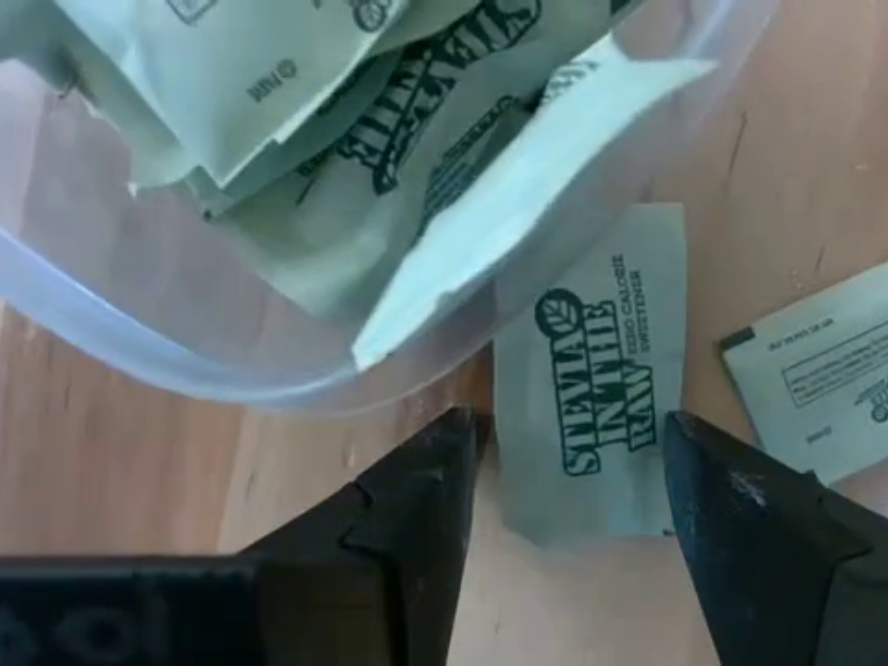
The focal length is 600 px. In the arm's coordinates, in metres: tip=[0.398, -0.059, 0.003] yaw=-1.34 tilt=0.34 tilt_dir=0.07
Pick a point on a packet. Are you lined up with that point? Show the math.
Packet: at (598, 378)
Where the gripper would land: (580, 442)
Gap right in the image ≈ 0.003 m
Gap up in the image ≈ 0.013 m
Image right, in the arm's axes = (cos(yaw), sin(yaw)) = (cos(-1.34), sin(-1.34)) = (0.229, -0.973)
Image up, in the arm's axes = (-sin(yaw), cos(yaw)) = (0.973, 0.229)
Move = gap right * image right + gap up * image up = 0.003 * (0.229, -0.973) + 0.013 * (0.973, 0.229) = (0.013, 0.000) m
Goal = tip + move = (0.398, -0.059) + (0.013, 0.000) = (0.411, -0.059) m
Length of the move = sqrt(0.013^2 + 0.000^2) = 0.013 m
Lined up (within 0.02 m)? 0.013 < 0.02, so yes
